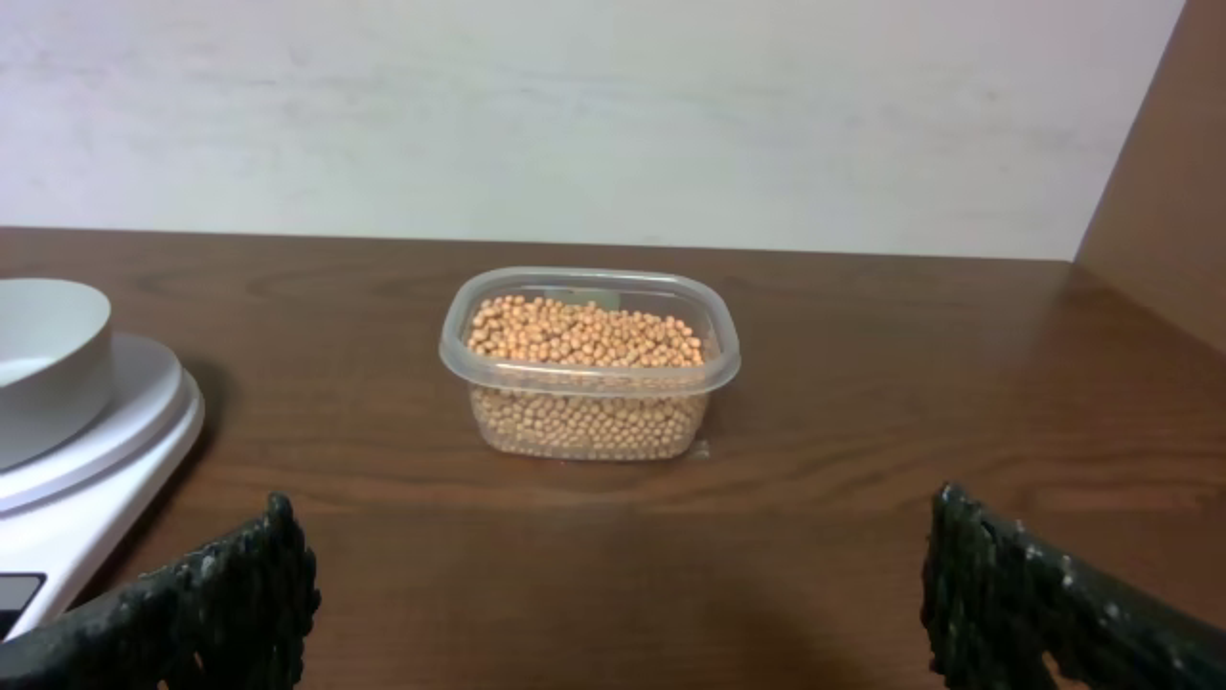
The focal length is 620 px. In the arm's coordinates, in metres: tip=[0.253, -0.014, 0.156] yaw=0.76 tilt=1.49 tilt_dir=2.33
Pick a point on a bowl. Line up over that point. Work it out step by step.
Bowl: at (58, 380)
Where the gripper would land: below the image
Gap right in the image ≈ -0.234 m
Gap up in the image ≈ 0.156 m
Image right, in the arm's axes = (cos(yaw), sin(yaw)) = (cos(0.76), sin(0.76)) = (0.725, 0.689)
Image up, in the arm's axes = (-sin(yaw), cos(yaw)) = (-0.689, 0.725)
Move = gap right · image right + gap up · image up = -0.234 · (0.725, 0.689) + 0.156 · (-0.689, 0.725) = (-0.277, -0.048) m
Target = tip + move = (0.253, -0.014) + (-0.277, -0.048) = (-0.024, -0.062) m
Distance to move = √((-0.277)² + (-0.048)²) = 0.281 m
Lined up to begin with (within 0.02 m)? 0.281 ≥ 0.02, so no
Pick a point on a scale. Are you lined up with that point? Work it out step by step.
Scale: at (79, 491)
Where the gripper would land: below the image
Gap right in the image ≈ -0.236 m
Gap up in the image ≈ 0.143 m
Image right, in the arm's axes = (cos(yaw), sin(yaw)) = (cos(0.76), sin(0.76)) = (0.725, 0.689)
Image up, in the arm's axes = (-sin(yaw), cos(yaw)) = (-0.689, 0.725)
Move = gap right · image right + gap up · image up = -0.236 · (0.725, 0.689) + 0.143 · (-0.689, 0.725) = (-0.270, -0.059) m
Target = tip + move = (0.253, -0.014) + (-0.270, -0.059) = (-0.017, -0.073) m
Distance to move = √((-0.270)² + (-0.059)²) = 0.276 m
Lined up (within 0.02 m)? 0.276 ≥ 0.02, so no
